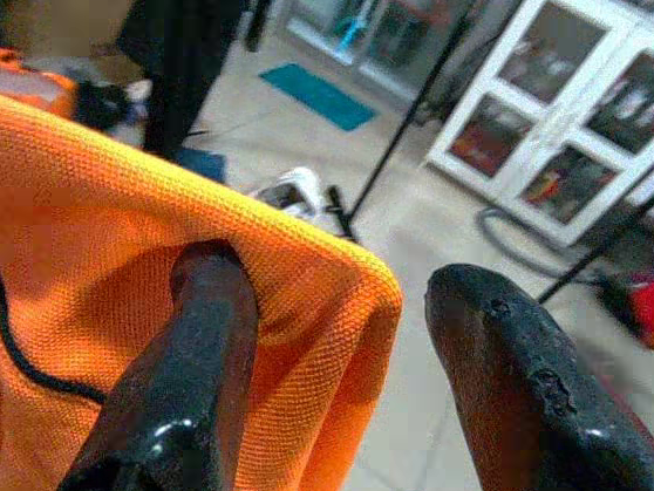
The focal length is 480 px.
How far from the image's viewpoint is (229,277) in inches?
3.33

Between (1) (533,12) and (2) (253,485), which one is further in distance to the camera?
(1) (533,12)

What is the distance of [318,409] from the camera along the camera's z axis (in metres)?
0.10

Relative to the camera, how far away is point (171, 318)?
0.236 feet

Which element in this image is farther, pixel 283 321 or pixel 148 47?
pixel 148 47

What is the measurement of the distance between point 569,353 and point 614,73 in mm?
1622

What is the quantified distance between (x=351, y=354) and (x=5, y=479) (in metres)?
0.11

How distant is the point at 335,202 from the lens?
53.57 inches

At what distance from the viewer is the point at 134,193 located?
92mm

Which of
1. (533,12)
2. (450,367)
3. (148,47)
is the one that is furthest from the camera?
(533,12)

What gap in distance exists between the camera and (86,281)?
0.11 m

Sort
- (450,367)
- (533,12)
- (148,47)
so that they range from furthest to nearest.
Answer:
(533,12), (148,47), (450,367)

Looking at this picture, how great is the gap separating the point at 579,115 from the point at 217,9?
1.12 metres

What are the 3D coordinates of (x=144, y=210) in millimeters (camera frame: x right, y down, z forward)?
(-38, -7, 96)

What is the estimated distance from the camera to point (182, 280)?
3.45 inches

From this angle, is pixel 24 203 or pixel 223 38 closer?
pixel 24 203

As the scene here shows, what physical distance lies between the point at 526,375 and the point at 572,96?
5.328 feet

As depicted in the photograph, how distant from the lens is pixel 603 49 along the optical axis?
1.37 metres

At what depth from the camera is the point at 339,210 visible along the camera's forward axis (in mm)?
1334

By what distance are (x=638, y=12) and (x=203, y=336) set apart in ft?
5.41

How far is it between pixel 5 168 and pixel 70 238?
0.02 metres

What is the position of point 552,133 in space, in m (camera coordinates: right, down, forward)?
(0.716, -0.357, 1.498)

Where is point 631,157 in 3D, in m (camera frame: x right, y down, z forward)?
(0.920, -0.266, 1.433)
